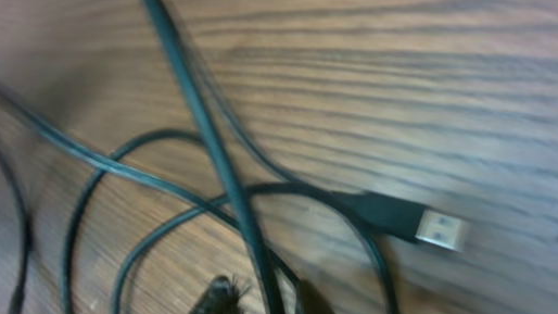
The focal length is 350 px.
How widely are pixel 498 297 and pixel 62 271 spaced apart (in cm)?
22.6

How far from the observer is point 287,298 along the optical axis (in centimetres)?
14.9

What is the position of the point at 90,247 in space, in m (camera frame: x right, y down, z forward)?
(-0.111, 0.053, 0.203)

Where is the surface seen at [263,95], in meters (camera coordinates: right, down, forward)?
(-0.008, -0.031, 0.177)

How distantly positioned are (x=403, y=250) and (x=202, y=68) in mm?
139

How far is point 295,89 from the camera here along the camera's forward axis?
0.559 feet

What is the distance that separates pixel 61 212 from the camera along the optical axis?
22.1 centimetres

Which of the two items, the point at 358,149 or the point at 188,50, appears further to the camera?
the point at 188,50

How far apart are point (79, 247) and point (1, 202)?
0.096m

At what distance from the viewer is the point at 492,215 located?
12.6 centimetres

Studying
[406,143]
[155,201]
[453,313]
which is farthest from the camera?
[155,201]

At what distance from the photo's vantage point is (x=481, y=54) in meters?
0.140

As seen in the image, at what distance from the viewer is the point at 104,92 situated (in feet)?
0.751

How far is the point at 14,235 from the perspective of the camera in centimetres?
23.5

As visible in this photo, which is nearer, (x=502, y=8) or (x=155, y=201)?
(x=502, y=8)

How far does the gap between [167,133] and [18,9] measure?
0.226 metres

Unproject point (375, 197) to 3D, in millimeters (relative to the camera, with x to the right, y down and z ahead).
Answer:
(39, 16, 142)

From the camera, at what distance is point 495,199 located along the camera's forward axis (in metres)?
0.127

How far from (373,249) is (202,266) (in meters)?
0.082

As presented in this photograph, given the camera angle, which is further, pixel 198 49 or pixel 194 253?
pixel 198 49

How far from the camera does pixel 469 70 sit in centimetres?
14.1

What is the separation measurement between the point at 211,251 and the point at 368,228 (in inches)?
3.00

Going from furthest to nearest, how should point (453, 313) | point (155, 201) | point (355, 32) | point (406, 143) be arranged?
point (155, 201)
point (355, 32)
point (406, 143)
point (453, 313)
